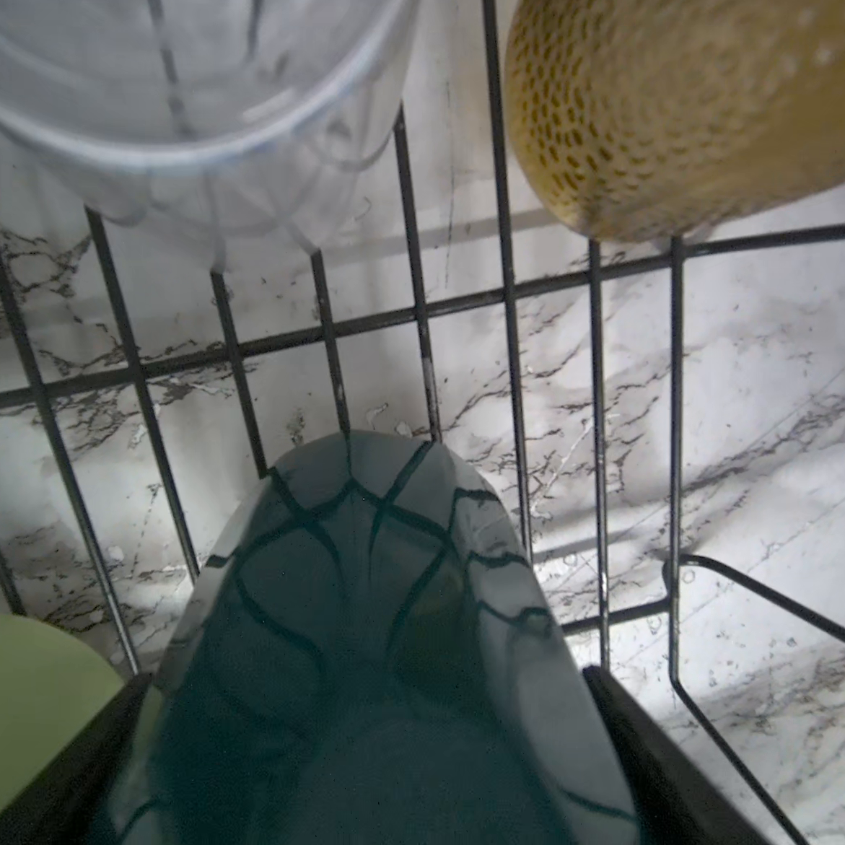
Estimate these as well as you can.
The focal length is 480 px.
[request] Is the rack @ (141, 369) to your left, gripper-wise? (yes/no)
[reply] yes
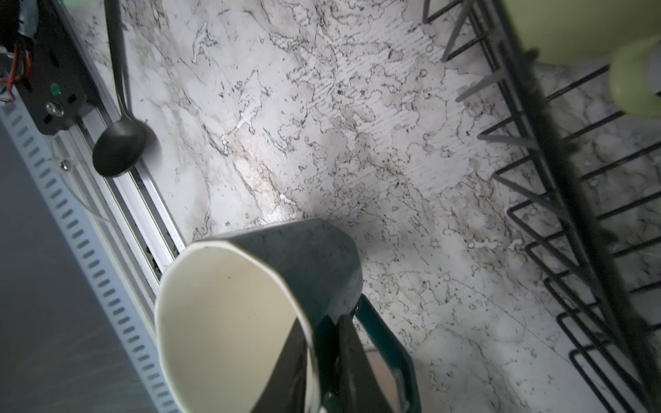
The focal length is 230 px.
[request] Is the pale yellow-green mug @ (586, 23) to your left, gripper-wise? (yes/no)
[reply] no
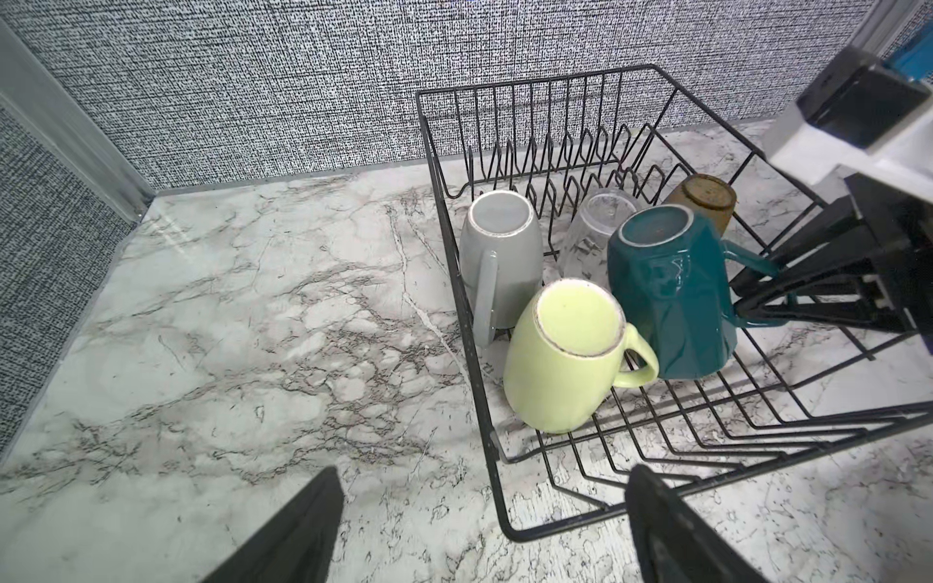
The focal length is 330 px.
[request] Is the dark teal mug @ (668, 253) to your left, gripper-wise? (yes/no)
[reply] no
